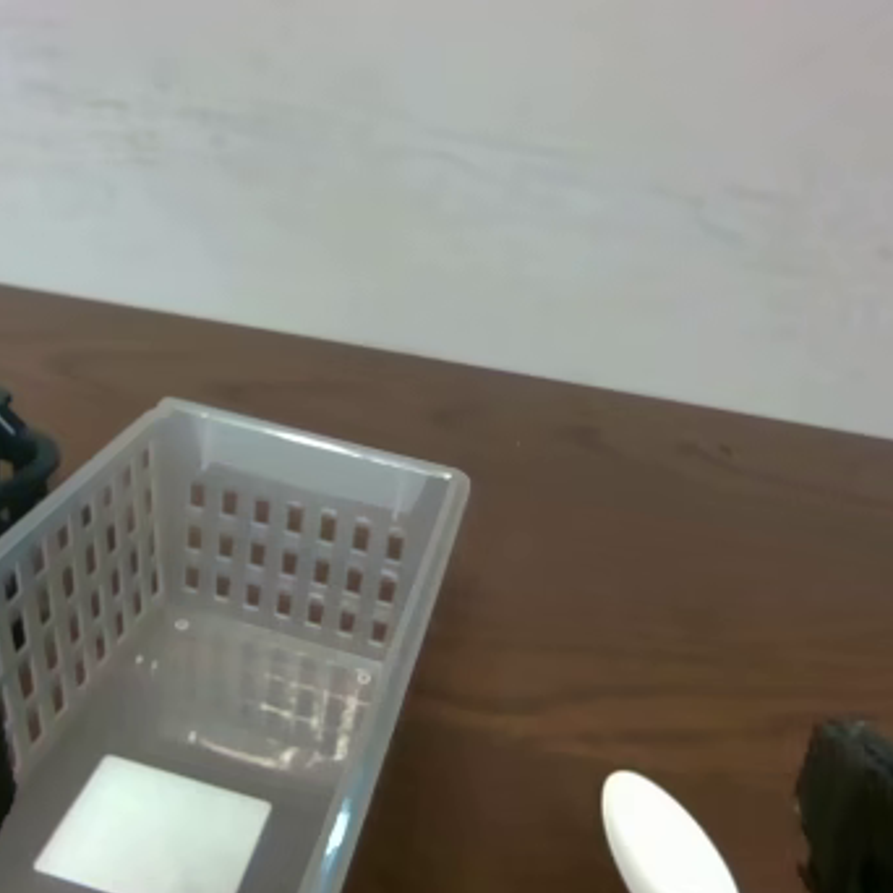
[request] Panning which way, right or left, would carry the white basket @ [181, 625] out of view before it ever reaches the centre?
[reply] Right
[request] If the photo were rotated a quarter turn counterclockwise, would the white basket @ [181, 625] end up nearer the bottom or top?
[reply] Bottom
